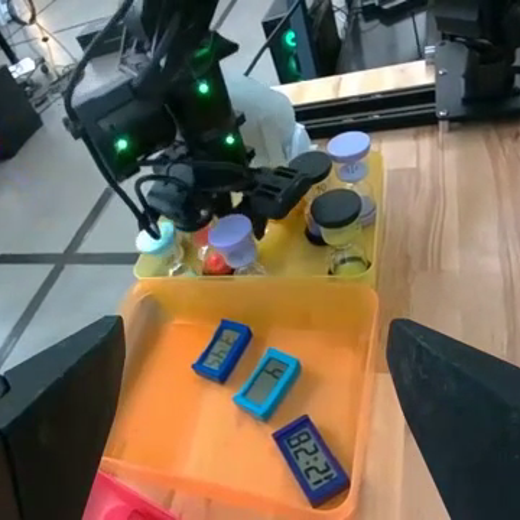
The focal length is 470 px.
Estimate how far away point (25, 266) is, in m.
2.312
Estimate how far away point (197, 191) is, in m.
0.427
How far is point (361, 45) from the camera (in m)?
2.591
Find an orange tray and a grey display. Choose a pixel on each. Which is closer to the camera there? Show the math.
Orange tray: at (188, 445), depth ≈ 42.1 cm
Grey display: at (317, 470), depth ≈ 35.8 cm
Depths: 35.8 < 42.1
Closer to the camera: grey display
